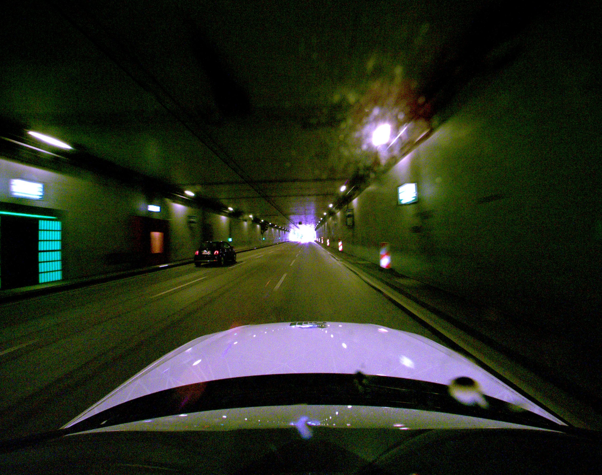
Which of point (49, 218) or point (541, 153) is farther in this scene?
point (49, 218)

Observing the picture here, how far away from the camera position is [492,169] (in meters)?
4.12

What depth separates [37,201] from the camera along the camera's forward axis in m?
7.23

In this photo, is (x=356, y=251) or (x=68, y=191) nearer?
(x=68, y=191)

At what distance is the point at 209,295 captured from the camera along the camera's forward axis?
625cm

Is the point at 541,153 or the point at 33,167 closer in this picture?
the point at 541,153

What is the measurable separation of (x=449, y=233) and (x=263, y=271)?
25.9 ft

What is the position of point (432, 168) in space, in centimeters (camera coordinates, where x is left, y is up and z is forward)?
(-344, 180, 609)

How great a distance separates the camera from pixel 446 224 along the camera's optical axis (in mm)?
5566

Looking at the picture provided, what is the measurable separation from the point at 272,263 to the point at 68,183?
382 inches

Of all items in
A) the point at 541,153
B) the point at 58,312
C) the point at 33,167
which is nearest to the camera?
the point at 541,153

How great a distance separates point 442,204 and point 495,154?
5.85 ft

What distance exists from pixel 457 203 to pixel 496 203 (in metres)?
1.07

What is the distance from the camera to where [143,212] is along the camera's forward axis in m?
12.5

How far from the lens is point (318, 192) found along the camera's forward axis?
59.4 ft

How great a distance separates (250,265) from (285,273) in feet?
14.0

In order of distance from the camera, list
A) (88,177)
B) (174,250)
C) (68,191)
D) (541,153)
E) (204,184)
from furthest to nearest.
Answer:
(174,250)
(204,184)
(88,177)
(68,191)
(541,153)

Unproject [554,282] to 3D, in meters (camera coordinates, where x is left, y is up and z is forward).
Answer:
(-3.47, -0.64, 3.13)

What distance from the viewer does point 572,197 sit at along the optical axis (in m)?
2.90

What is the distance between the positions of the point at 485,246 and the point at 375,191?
23.7ft

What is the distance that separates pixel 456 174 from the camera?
16.7ft

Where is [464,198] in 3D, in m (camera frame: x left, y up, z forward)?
(-3.45, 0.81, 4.89)

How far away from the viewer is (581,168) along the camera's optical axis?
2785 mm
